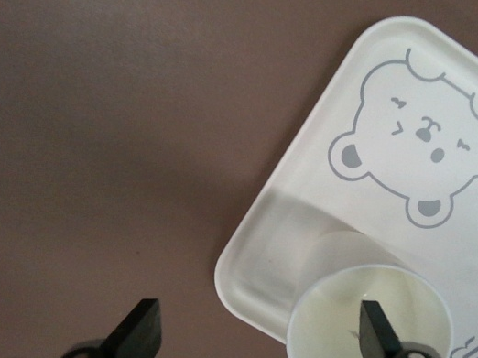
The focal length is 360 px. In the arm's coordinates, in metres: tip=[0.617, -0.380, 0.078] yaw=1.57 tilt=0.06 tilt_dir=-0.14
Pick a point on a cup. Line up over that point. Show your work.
Cup: pixel (325, 357)
Spot straight below the gripper: (268, 260)
Offset right in the picture ≈ 0.033 m
Offset up in the picture ≈ -0.030 m
Picture right, in the arm's axes = (cos(yaw), sin(yaw)) = (cos(1.57), sin(1.57)) = (0.001, 1.000)
Picture up, in the arm's axes = (-sin(yaw), cos(yaw)) = (-1.000, 0.001)
Move = offset right * picture right + offset up * picture up = 0.033 * (0.001, 1.000) + (-0.030) * (-1.000, 0.001) = (0.030, 0.033) m
Target = tip + move = (0.617, -0.380) + (0.030, 0.033) = (0.647, -0.347) m
Distance to move = sqrt(0.030^2 + 0.033^2) = 0.045 m
Lined up before moving (within 0.02 m)? 0.045 >= 0.02, so no
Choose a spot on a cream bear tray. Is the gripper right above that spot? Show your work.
Cream bear tray: pixel (422, 153)
Spot straight below the gripper: (268, 260)
Offset right in the picture ≈ 0.103 m
Offset up in the picture ≈ 0.071 m
Picture right, in the arm's axes = (cos(yaw), sin(yaw)) = (cos(1.57), sin(1.57)) = (0.001, 1.000)
Picture up, in the arm's axes = (-sin(yaw), cos(yaw)) = (-1.000, 0.001)
Move = offset right * picture right + offset up * picture up = 0.103 * (0.001, 1.000) + 0.071 * (-1.000, 0.001) = (-0.071, 0.103) m
Target = tip + move = (0.617, -0.380) + (-0.071, 0.103) = (0.546, -0.277) m
Distance to move = sqrt((-0.071)^2 + 0.103^2) = 0.125 m
Lined up (within 0.02 m)? 0.125 >= 0.02, so no
